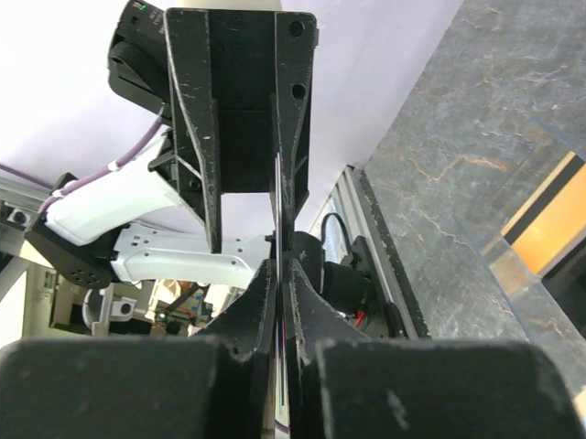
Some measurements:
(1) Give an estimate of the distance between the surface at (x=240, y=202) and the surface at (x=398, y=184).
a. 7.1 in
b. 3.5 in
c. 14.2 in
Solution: c
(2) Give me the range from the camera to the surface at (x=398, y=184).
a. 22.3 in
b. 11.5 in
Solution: a
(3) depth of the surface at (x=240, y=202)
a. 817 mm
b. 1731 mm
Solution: a
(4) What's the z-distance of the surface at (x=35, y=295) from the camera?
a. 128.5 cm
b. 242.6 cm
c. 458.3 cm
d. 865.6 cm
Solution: c
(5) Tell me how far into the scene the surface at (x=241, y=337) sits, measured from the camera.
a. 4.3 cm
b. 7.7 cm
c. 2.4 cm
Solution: b
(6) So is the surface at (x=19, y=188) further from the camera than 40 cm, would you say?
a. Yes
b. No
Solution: a
